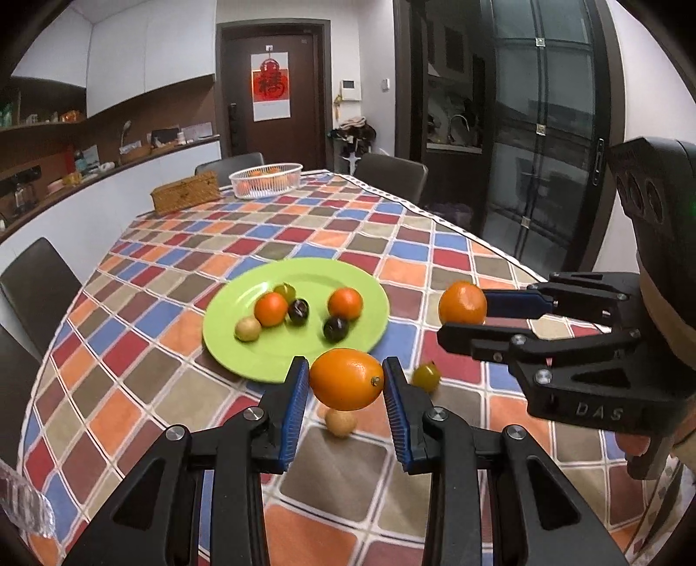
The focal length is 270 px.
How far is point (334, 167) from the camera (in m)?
2.24
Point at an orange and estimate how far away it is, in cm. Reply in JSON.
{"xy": [347, 379], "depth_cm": 10.7}
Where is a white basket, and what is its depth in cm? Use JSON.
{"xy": [266, 179], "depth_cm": 77.7}
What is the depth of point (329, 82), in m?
1.77
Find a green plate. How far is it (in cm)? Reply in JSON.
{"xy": [348, 279], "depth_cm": 35.8}
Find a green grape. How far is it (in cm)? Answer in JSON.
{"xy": [425, 377], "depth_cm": 21.9}
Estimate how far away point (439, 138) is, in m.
2.36
